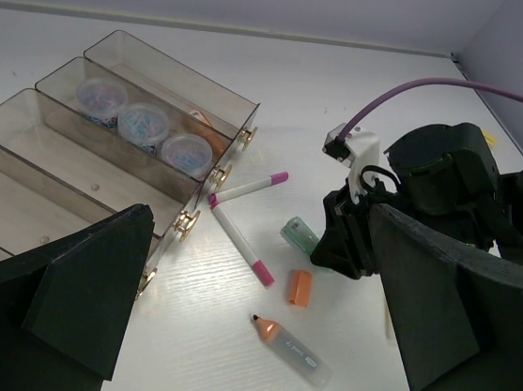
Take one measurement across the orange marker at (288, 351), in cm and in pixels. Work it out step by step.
True size ~ 2.4 cm
Endpoints: (283, 358), (298, 340)
Size in the image = sqrt((298 - 283)**2 + (358 - 340)**2) = 23 px
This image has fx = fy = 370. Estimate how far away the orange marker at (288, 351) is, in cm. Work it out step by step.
Distance from the camera = focal length * true size / size in the image = 370 * 2.4 / 23 = 38.6 cm
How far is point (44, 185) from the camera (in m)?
0.376
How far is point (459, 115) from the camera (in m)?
0.787
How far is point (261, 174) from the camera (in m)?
0.519
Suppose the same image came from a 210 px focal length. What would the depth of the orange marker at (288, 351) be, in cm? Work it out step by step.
Distance from the camera = focal length * true size / size in the image = 210 * 2.4 / 23 = 21.9 cm
